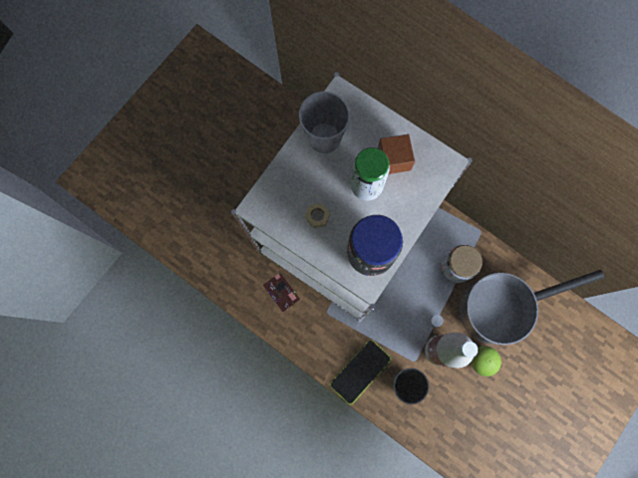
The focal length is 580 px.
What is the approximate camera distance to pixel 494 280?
1.452 m

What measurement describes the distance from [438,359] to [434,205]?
1.365 feet

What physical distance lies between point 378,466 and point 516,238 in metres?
1.041

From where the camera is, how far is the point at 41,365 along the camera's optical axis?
7.670 feet

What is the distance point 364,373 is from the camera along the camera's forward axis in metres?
1.407

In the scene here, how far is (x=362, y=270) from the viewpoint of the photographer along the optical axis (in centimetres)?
98.4

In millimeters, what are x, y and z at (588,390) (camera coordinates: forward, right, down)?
(1400, 668, 377)

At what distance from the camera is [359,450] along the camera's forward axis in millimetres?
2259

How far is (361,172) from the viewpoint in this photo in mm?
934

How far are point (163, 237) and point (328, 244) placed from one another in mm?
605

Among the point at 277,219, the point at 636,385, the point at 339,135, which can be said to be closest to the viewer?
the point at 339,135

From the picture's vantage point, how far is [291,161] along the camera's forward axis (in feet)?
3.517

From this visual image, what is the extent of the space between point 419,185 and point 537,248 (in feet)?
4.222

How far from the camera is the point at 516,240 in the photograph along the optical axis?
2234 millimetres

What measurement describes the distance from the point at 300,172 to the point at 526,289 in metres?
0.662

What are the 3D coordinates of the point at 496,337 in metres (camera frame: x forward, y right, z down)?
(1.424, 0.444, 0.245)

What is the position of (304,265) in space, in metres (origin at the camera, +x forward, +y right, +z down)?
(1.242, -0.031, 0.056)

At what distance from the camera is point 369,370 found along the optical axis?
140.8 cm

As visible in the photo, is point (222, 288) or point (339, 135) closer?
point (339, 135)

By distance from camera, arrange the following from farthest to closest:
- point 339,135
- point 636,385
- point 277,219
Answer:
point 636,385, point 277,219, point 339,135

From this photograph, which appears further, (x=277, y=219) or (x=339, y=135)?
(x=277, y=219)

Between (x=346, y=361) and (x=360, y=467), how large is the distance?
40.07 inches
